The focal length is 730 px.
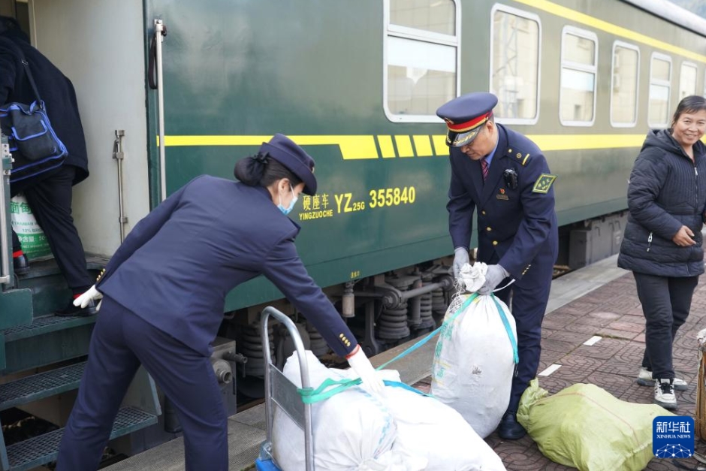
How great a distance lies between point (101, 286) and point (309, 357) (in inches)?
36.0

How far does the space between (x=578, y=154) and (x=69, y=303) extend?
568cm

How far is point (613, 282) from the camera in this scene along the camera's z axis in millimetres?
8219

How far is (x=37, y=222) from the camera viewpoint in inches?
145

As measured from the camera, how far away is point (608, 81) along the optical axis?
8414 mm

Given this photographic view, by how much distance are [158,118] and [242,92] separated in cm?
55

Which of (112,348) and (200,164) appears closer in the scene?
(112,348)

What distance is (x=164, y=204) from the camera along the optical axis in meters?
2.79

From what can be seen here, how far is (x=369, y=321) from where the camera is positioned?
576 cm

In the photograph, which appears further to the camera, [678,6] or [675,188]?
[678,6]

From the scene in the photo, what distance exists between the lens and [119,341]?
2.63 meters

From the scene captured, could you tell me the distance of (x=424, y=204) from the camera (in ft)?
18.0

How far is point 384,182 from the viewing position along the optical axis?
502 cm

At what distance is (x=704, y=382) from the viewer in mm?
3764

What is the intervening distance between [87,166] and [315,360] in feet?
5.56

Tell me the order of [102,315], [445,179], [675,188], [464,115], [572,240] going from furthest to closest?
[572,240], [445,179], [675,188], [464,115], [102,315]

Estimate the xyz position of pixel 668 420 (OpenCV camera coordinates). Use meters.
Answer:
(1.47, 0.86, 3.39)

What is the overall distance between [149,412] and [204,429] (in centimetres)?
109

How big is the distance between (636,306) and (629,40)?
3.60 meters

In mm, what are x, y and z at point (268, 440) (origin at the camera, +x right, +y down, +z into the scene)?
(-356, 863, 3070)

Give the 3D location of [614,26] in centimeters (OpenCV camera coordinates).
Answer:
(300, -239, 835)

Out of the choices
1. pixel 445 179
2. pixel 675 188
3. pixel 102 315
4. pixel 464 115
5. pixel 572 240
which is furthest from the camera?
pixel 572 240
